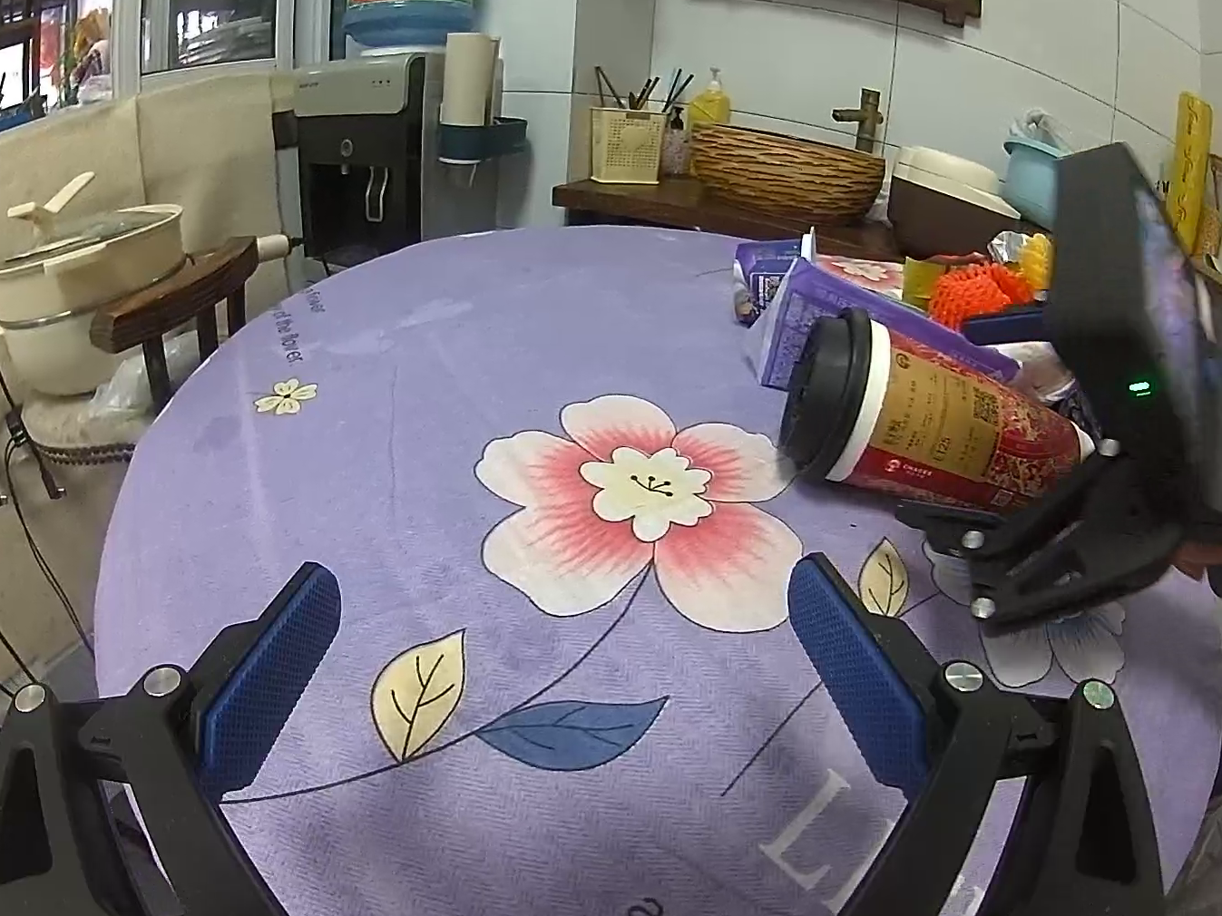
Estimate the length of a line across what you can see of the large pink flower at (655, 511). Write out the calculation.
Real size ≈ 12.9 cm
Edges: (501, 497), (781, 523)
Size in the image = √((781 − 501)² + (523 − 497)²) = 281 px
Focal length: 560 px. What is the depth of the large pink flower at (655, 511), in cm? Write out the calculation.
Distance = focal length × real size / size in the image = 560 × 12.9 / 281 = 25.7 cm
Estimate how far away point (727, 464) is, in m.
0.28
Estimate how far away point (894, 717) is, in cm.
6.3
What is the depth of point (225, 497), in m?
0.23
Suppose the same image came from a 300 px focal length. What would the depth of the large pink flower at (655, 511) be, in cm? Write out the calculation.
Distance = focal length × real size / size in the image = 300 × 12.9 / 281 = 13.8 cm
